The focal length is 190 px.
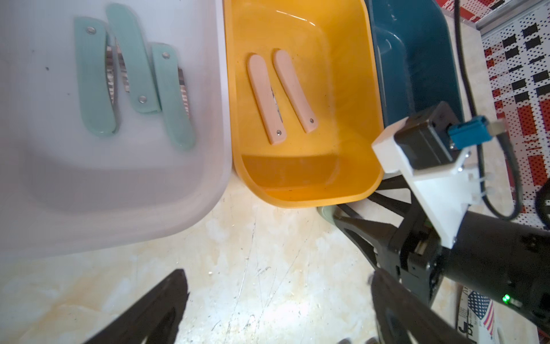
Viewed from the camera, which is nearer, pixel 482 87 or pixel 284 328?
pixel 284 328

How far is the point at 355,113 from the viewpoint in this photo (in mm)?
237

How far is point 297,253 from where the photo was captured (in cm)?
22.5

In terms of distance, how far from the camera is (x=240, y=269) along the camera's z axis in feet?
0.652

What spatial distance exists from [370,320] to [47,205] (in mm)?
355

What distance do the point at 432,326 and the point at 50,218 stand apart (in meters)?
0.239

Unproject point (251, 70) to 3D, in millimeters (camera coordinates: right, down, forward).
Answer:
(-28, -105, 218)

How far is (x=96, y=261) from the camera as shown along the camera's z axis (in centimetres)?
15.7

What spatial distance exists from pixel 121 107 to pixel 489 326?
0.545 metres

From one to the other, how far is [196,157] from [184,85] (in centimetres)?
6.7

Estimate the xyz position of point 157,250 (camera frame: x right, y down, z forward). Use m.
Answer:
(-0.107, 0.068, 0.174)

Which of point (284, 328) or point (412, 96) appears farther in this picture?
point (412, 96)

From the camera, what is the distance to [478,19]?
0.497 meters

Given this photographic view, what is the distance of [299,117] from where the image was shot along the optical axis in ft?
0.781

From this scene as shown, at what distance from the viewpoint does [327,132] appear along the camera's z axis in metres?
0.258

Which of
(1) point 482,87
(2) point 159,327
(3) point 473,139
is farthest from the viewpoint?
(1) point 482,87

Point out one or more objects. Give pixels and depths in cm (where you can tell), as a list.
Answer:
- white bin (119, 178): 16.8 cm
- yellow bin (297, 202)

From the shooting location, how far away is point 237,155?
0.145 meters
